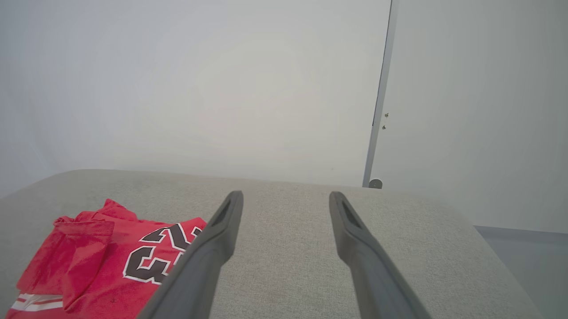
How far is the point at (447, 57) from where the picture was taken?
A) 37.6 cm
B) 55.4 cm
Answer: B
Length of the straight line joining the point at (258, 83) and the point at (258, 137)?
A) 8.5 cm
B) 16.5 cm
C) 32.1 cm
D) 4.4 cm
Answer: B
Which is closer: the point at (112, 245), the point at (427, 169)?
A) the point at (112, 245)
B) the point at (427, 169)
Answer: A
